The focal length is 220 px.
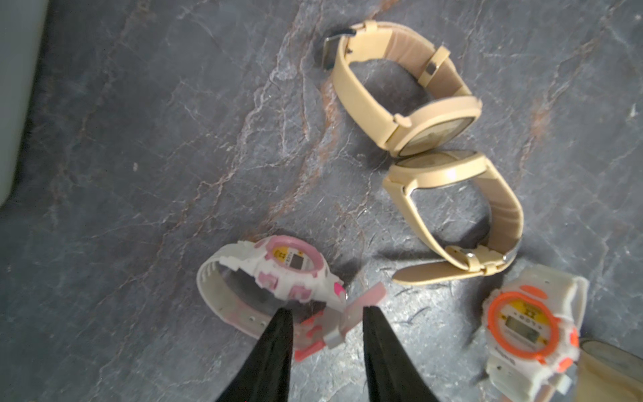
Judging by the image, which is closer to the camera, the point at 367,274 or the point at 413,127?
the point at 413,127

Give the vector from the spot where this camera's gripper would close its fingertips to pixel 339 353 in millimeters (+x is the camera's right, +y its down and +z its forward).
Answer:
(7, 26, 21)

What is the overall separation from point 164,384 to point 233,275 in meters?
0.061

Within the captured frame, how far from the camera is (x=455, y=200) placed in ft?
0.390

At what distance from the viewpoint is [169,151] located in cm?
10.9

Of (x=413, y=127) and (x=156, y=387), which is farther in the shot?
(x=156, y=387)

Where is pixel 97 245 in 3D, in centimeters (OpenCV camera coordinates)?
(-11.0, 2.3, 10.8)

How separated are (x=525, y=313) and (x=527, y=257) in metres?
0.032

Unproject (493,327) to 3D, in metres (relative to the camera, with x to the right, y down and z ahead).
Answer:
(0.083, 0.061, 0.110)

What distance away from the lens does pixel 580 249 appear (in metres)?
0.123

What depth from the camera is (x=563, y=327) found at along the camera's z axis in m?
0.092

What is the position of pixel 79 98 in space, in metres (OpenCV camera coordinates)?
(-0.116, -0.043, 0.106)

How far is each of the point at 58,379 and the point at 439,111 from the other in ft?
0.671

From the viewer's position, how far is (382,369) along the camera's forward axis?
0.220ft

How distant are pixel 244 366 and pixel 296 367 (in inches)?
2.49

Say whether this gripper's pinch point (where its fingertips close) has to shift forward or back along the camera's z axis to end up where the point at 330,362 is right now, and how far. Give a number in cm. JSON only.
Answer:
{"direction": "forward", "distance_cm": 2.1}

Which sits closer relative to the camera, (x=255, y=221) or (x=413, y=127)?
(x=413, y=127)

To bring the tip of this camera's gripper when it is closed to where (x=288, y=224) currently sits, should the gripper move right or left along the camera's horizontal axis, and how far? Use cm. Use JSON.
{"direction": "left", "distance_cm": 1.8}

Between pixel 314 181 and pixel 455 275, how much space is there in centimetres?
7.7

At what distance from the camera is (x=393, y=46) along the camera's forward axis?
0.107 metres

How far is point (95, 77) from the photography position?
106 millimetres

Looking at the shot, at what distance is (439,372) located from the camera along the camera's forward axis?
0.120 metres

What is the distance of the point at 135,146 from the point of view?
4.26 inches

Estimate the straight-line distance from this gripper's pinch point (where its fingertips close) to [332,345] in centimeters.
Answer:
1.1

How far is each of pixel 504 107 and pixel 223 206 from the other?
0.504 feet
